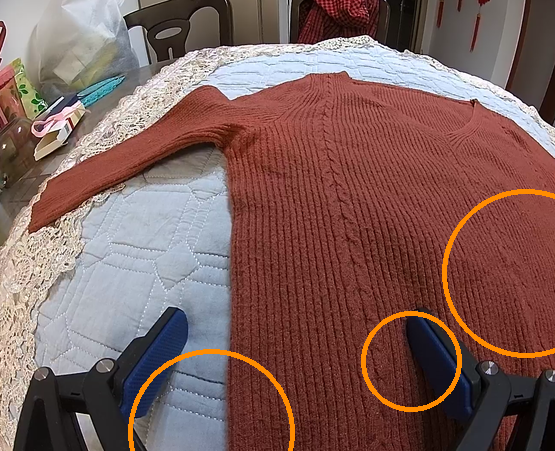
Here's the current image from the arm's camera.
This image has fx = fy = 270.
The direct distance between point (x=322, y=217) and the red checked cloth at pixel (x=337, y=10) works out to 99 centimetres.
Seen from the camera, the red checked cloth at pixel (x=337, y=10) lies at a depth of 72 centimetres.
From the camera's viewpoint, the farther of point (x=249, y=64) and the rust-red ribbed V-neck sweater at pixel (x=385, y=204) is point (x=249, y=64).
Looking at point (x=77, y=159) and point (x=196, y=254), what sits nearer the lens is point (x=196, y=254).
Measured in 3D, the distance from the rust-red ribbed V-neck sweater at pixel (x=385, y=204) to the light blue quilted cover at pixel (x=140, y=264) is 14 centimetres.
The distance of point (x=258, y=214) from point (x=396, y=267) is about 8 centimetres.
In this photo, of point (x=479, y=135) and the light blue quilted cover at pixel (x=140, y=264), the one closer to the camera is the light blue quilted cover at pixel (x=140, y=264).
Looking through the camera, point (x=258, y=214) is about 14 centimetres away.
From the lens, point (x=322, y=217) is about 14 centimetres away.
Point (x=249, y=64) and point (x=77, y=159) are 29 centimetres apart.
